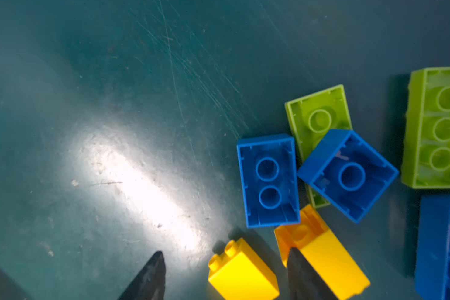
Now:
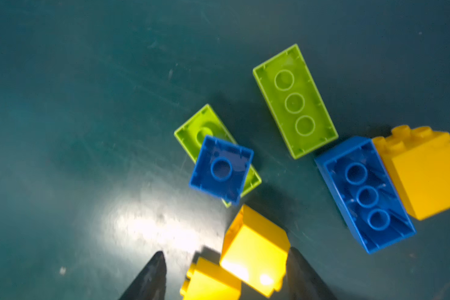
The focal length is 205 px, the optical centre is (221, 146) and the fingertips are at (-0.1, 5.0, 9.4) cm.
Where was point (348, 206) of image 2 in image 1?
[448, 262]
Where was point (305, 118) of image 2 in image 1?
[446, 151]
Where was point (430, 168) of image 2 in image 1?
out of view
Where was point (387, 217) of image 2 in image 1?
out of view
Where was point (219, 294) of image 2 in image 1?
[253, 288]
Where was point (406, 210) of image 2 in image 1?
out of view
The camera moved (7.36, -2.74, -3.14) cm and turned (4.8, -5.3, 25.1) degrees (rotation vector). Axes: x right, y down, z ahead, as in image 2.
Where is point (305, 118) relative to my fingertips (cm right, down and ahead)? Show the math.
Same point in image 1: (446, 151)
Lens distortion: small
With the camera's turn undone = (446, 151) rotated by (-4.8, 5.3, -25.1) degrees = (470, 59)
Shift in x = 470 - 305 = 165 px
Pixels from centre = 470 - 221 = 249 px
Depth = (focal length * move right - pixels from centre * move ahead) / shift = (205 * 7.36 - 249 * (-3.14)) / 165 = (1508.8 - (-781.86)) / 165 = 2290.66 / 165 = 13.9 cm
Right of the camera = (x - centre x) * depth / focal length = (305 - 221) * 13.9 / 205 = 5.7 cm
Down from the camera = (y - centre y) * depth / focal length = (118 - 146) * 13.9 / 205 = -1.9 cm
From the fingertips = (right, down, depth) - fingertips = (5.7, -1.9, 13.9) - (-0.1, 5.0, 9.4) = (5.8, -6.9, 4.5) cm
Would the fingertips close on that exact spot? no
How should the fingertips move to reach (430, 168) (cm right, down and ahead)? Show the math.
Same point in image 1: out of view, so can't triangulate
Depth: about 11.5 cm
Right of the camera = (x - centre x) * depth / focal length = (430 - 221) * 11.5 / 205 = 11.7 cm
Down from the camera = (y - centre y) * depth / focal length = (168 - 146) * 11.5 / 205 = 1.2 cm
From the fingertips = (right, down, depth) - fingertips = (11.7, 1.2, 11.5) - (-0.1, 5.0, 9.4) = (11.8, -3.8, 2.1) cm
Would the fingertips close on that exact spot? no
